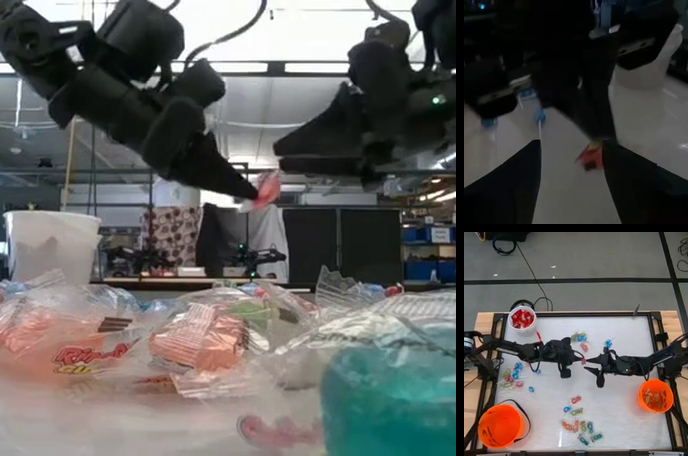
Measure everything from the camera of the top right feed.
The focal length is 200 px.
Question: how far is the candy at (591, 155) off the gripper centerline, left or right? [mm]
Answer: 42mm right

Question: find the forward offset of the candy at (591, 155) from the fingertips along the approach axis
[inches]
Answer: about 6.2in

